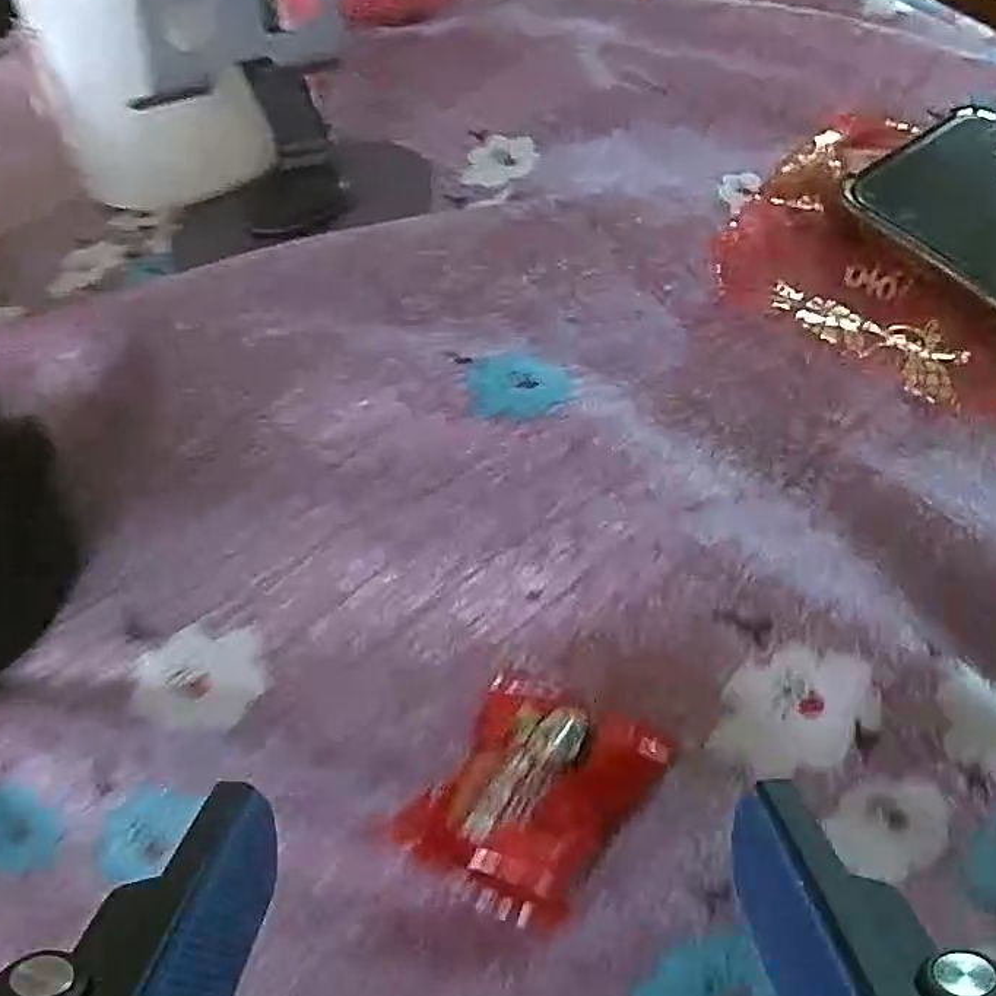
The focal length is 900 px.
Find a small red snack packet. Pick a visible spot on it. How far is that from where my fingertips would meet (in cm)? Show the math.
Where the fingertips would meet: pixel (501, 797), depth: about 13.1 cm
Small red snack packet: pixel (549, 774), depth: about 13.1 cm
Ahead = object depth - fingertip depth = 13.1 - 13.1 = 0.0 cm
Right of the fingertips: about 0.7 cm
Down from the fingertips: about -0.3 cm
Distance = sqrt(ahead^2 + right^2 + down^2) = sqrt(0.0^2 + 0.7^2 + (-0.3)^2) = 0.8 cm
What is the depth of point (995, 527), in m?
0.152
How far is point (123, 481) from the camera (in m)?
0.185
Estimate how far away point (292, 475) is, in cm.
17.8
